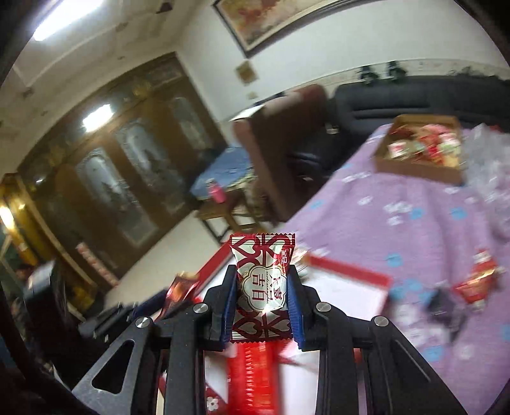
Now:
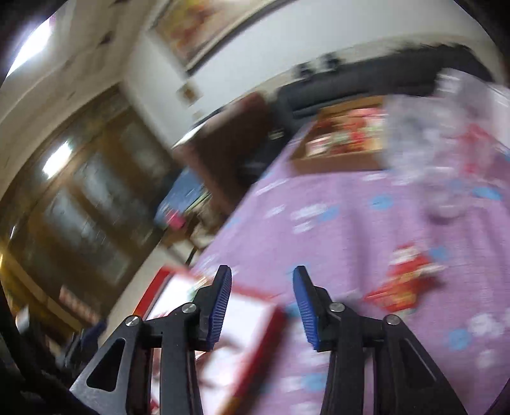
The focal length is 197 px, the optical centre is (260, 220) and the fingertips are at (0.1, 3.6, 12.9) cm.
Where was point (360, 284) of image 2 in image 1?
[449, 276]
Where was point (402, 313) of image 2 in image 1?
[477, 303]
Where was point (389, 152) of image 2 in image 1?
[467, 173]
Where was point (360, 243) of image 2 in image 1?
[446, 243]
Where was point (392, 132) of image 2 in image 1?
[474, 155]
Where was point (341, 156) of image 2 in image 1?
[424, 165]
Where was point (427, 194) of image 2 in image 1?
[492, 215]
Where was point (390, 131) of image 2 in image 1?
[468, 154]
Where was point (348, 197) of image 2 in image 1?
[431, 202]
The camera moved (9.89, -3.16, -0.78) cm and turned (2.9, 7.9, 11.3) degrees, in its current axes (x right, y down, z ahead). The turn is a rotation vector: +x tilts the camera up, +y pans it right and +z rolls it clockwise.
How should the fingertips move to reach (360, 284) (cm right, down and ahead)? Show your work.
In image 1: (449, 276)
Lens distortion: too large to triangulate
Depth by eye: about 17.0 cm
Right of the camera: about 10.0 cm
Down from the camera: about 6.4 cm
Offset = (right, down, depth) - fingertips = (10.0, 6.4, 17.0) - (0.1, 3.6, 12.9) = (9.9, 2.8, 4.1) cm
Between the fingers? no
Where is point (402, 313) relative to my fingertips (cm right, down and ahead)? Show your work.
In image 1: (477, 303)
Lens distortion: significant, but it mostly cancels in the depth
Without the rotation = (477, 303) rotated by (-2.9, -7.9, -11.3) degrees = (438, 266)
Disparity in y = 266 - 313 = -47 px
Pixels from centre = 266 - 220 = 46 px
Depth = (focal length * move down - pixels from centre * move ahead) / disparity = (197 * (-3.16) - 46 * (-0.78)) / (-47) = (-622.52 - (-35.88)) / (-47) = -586.64 / (-47) = 12.5 cm
Right of the camera: about 12.6 cm
Down from the camera: about 8.3 cm
Offset = (right, down, depth) - fingertips = (12.6, 8.3, 12.5) - (0.1, 3.6, 12.9) = (12.5, 4.7, -0.4) cm
Between the fingers? no
